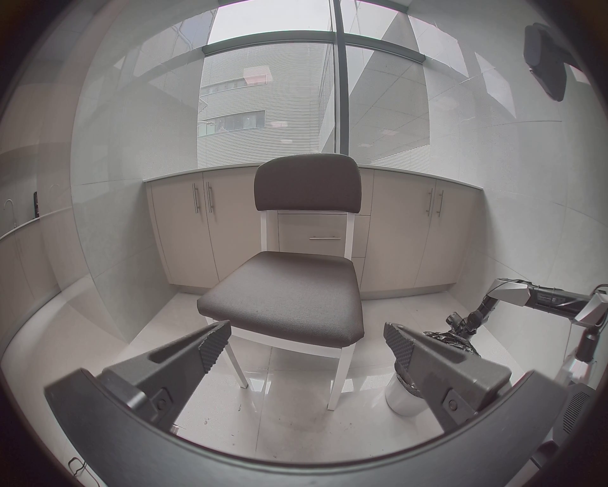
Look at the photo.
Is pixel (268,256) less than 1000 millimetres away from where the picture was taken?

Yes

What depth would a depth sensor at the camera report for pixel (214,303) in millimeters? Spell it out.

Three hundred fifteen millimetres

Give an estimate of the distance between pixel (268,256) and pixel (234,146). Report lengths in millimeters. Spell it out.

One thousand fifty-two millimetres

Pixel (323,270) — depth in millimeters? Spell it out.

Four hundred eighty-one millimetres

